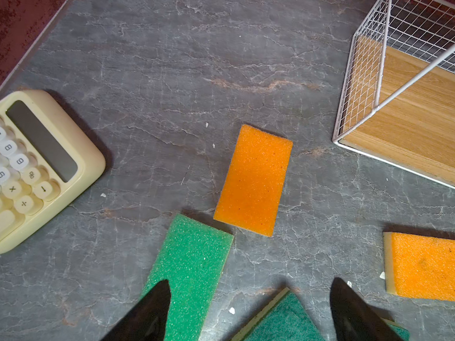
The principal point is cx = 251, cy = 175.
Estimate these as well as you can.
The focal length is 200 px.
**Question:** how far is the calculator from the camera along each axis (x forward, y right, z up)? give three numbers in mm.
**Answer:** (207, -222, 15)

